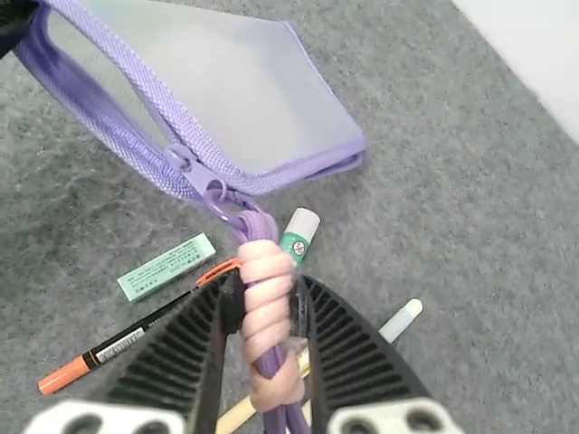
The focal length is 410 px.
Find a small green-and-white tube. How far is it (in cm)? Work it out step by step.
Pixel: (297, 235)
Edge pixels: (285, 228), (311, 241)
Size in pixels = sqrt((311 - 285)^2 + (241 - 228)^2) = 29 px
Physical size ≈ 2.1 cm
Depth = focal length * physical size / size in pixels = 410 * 2.1 / 29 = 29.7 cm
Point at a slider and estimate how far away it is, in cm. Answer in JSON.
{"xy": [186, 164], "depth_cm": 15.5}
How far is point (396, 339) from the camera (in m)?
0.31
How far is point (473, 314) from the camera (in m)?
0.34
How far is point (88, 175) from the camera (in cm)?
26.7
